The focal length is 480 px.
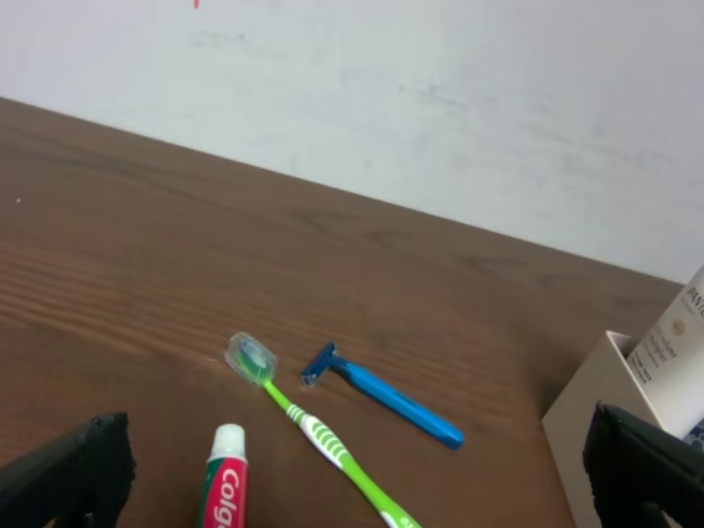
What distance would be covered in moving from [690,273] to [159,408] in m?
0.702

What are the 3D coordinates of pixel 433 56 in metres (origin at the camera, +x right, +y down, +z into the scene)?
(0.091, -0.232, 0.531)

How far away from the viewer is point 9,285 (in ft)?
1.081

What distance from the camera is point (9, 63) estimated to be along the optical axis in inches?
22.00

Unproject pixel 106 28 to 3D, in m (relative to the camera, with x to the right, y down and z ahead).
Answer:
(-0.277, -0.266, 0.532)

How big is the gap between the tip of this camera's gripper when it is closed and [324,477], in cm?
19.9

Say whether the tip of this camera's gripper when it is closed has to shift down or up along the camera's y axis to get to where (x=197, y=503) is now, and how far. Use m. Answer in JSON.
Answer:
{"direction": "down", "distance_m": 0.089}

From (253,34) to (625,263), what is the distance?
56.6cm

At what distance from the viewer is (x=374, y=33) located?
1.711 feet

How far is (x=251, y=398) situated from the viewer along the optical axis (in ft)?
1.003

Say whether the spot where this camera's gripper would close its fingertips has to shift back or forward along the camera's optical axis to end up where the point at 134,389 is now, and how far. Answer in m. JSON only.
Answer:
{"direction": "forward", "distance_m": 0.191}

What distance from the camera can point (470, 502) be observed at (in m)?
0.285

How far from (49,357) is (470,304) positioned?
35.5 cm

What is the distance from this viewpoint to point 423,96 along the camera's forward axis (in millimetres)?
553

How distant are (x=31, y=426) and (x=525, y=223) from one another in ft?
1.879

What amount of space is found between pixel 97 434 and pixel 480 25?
0.548 metres

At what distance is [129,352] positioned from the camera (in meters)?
0.309

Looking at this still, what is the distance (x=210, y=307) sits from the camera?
0.367 m

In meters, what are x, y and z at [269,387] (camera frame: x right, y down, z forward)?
(-0.054, 0.081, 0.310)

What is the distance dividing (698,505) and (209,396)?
274mm

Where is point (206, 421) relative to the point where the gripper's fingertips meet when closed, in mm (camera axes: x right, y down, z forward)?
(-86, 60, 187)

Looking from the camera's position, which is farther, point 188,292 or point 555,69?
point 555,69

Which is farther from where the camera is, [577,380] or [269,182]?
[269,182]

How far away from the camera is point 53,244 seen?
0.378 meters

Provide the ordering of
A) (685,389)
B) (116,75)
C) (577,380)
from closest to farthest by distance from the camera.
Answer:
1. (685,389)
2. (577,380)
3. (116,75)

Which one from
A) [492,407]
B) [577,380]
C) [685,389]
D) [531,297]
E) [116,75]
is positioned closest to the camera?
[685,389]

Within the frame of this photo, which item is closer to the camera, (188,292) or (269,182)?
(188,292)
